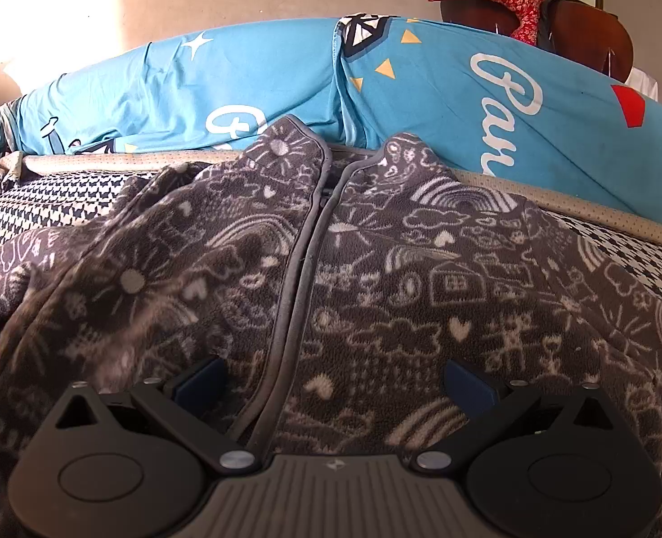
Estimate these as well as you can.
Pick the farther one: the bedsheet at column 264, row 73 or the jacket at column 332, row 285. Reply in plain English.
In this photo, of the bedsheet at column 264, row 73 and the jacket at column 332, row 285, the more distant one is the bedsheet.
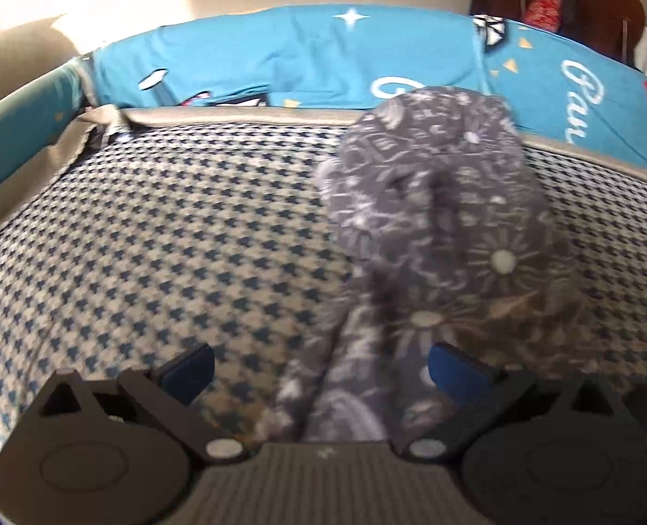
Pick the farther one: the dark grey garment at column 434, row 225 or the houndstooth bed cover at column 157, row 248. Reply in plain English.
In this photo, of the dark grey garment at column 434, row 225 and the houndstooth bed cover at column 157, row 248, the more distant one is the houndstooth bed cover.
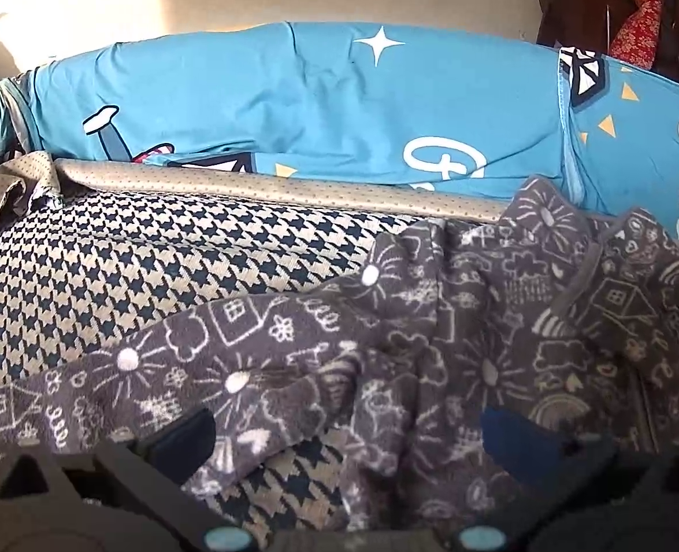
Pick the farther one: the crumpled grey patterned garment at column 462, row 329 or the houndstooth bed at column 86, row 283. Reply in plain English.
In this photo, of the crumpled grey patterned garment at column 462, row 329 and the houndstooth bed at column 86, row 283, the more distant one is the houndstooth bed.
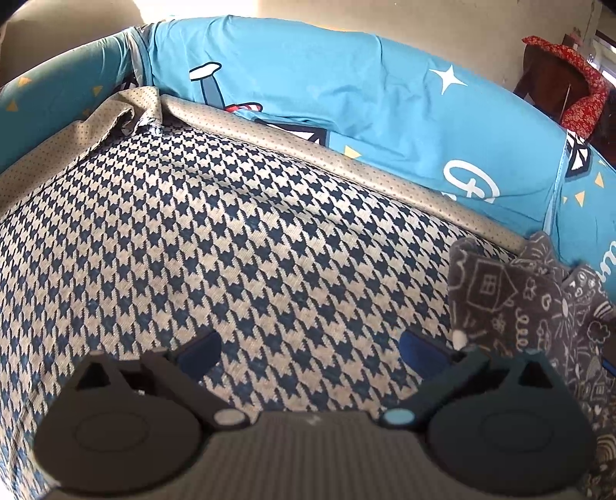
Pick the farther one: the bright blue cushion at column 346, row 77 or the houndstooth cover at column 231, row 238. Reply in plain English.
In this photo, of the bright blue cushion at column 346, row 77 and the houndstooth cover at column 231, row 238, the more distant one is the bright blue cushion.
